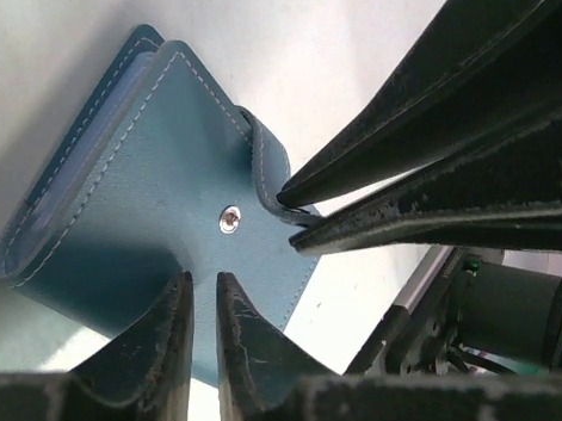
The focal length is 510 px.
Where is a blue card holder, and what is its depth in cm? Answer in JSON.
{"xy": [150, 204], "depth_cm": 13.2}
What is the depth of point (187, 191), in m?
0.141
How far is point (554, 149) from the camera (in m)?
0.080
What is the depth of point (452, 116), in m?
0.107
